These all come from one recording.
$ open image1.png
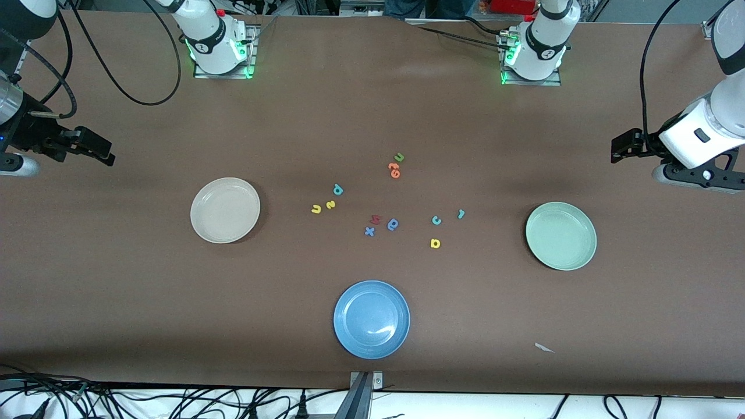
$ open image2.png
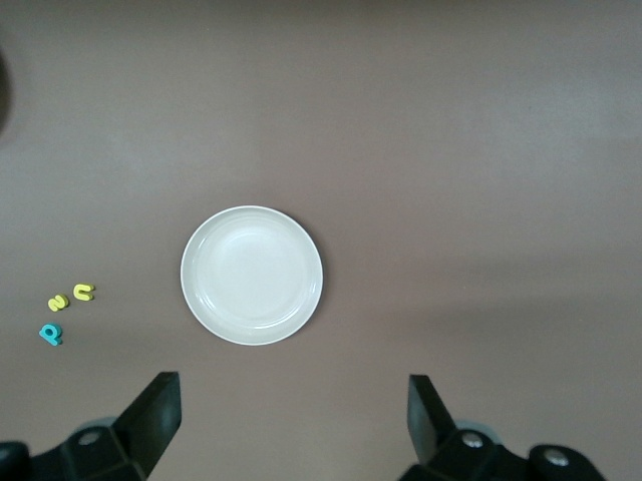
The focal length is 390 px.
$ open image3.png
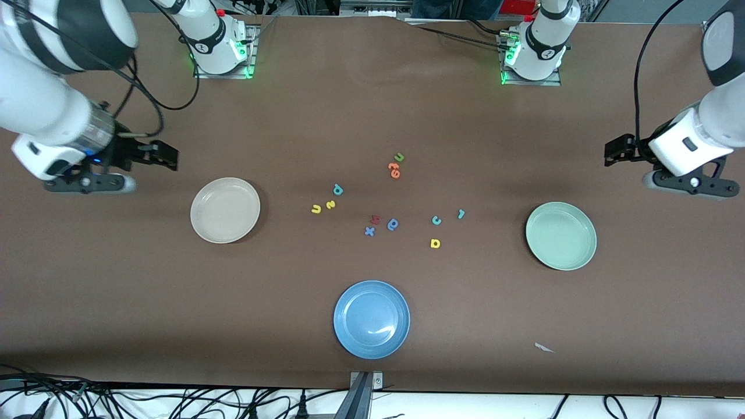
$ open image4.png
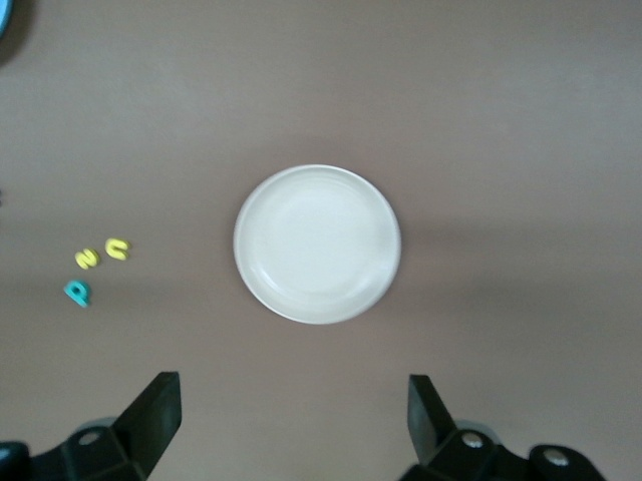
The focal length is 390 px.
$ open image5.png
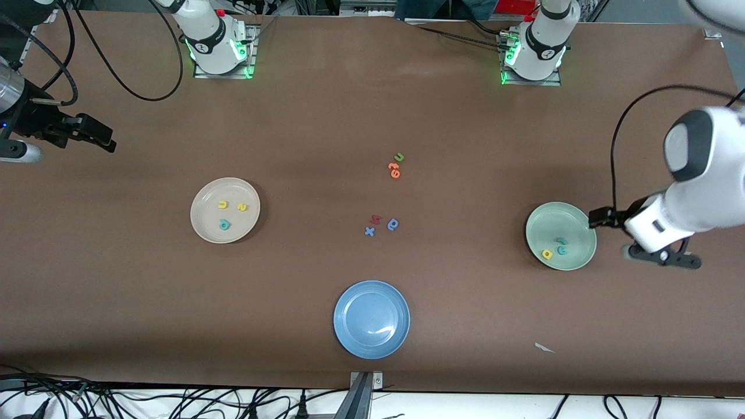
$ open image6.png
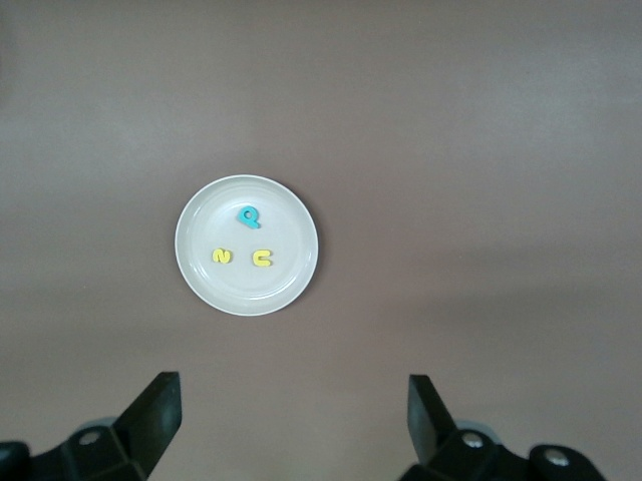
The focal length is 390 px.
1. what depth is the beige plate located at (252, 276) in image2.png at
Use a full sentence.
From where the picture was taken, the beige plate located at (252, 276) in image2.png is about 22.0 inches away.
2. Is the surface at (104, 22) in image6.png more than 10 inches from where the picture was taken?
yep
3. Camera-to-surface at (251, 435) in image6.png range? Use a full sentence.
The surface at (251, 435) in image6.png sits 24.0 inches from the camera.
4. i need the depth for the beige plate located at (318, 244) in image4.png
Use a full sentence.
The picture puts the beige plate located at (318, 244) in image4.png at a depth of 19.3 inches.
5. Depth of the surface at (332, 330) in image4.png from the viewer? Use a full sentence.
In camera coordinates, the surface at (332, 330) in image4.png has a depth of 20.5 inches.
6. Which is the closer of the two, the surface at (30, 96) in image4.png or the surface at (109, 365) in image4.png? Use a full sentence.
The nearer to the camera, of the surface at (30, 96) in image4.png and the surface at (109, 365) in image4.png, is the surface at (30, 96) in image4.png.
